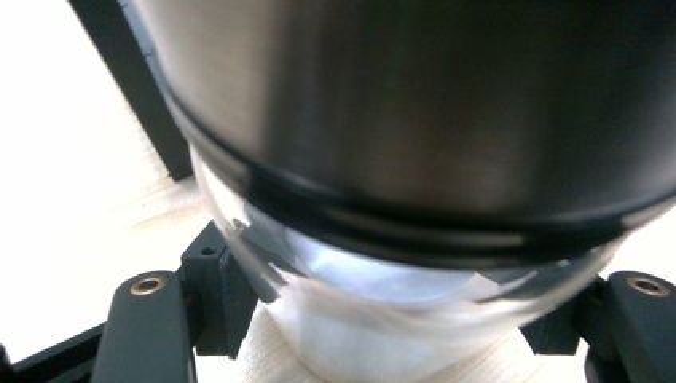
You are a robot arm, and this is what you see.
What is the direct line distance between the surface at x=171, y=300 and the surface at x=137, y=326? (in meters)
Answer: Approximately 0.007 meters.
Depth estimate for the surface at x=137, y=326, please. (in meters)
Answer: Roughly 0.058 meters from the viewpoint.
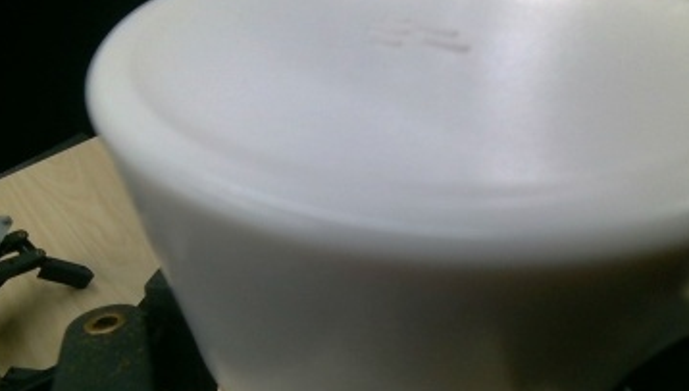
What is the direct line distance between the surface at x=131, y=276 and the surface at x=91, y=149? (in meters)
Answer: Approximately 0.207 meters.
Depth estimate for the surface at x=104, y=208, please. (in meters)
Answer: Roughly 0.406 meters from the viewpoint.
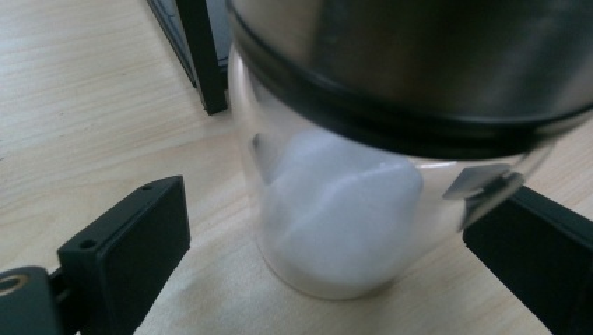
What is the direct line distance between the surface at x=231, y=288 and the surface at x=108, y=131? (in meters)
Answer: Approximately 0.063 meters.
Depth estimate for the surface at x=95, y=184, please. (in meters)
Answer: Roughly 0.086 meters from the viewpoint.
